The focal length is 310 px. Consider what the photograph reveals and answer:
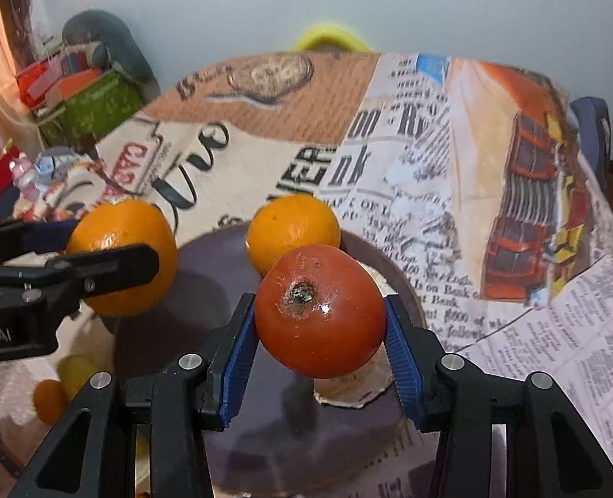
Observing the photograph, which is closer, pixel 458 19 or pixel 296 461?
pixel 296 461

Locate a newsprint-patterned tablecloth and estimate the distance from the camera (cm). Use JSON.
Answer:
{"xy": [554, 297], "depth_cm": 16.4}

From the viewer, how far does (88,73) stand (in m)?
1.004

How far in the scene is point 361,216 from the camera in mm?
250

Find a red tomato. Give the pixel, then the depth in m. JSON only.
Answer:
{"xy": [320, 312], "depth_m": 0.095}

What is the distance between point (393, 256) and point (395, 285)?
0.111 feet

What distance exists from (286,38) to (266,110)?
35.78 inches

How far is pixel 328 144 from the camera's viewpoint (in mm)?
325

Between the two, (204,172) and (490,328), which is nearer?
(490,328)

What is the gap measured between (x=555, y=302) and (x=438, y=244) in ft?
0.330

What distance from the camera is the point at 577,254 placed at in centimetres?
18.0

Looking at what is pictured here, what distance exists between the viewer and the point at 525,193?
0.223m

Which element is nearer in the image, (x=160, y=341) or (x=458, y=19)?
(x=160, y=341)

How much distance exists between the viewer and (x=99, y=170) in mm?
334

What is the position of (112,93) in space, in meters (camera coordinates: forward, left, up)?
(1.145, 0.945, 0.724)

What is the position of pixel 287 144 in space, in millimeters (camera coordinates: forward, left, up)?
(337, 22, 117)

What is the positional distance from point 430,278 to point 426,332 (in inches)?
4.69

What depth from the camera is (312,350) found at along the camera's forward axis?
3.73 inches

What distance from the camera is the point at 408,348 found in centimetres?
8.4
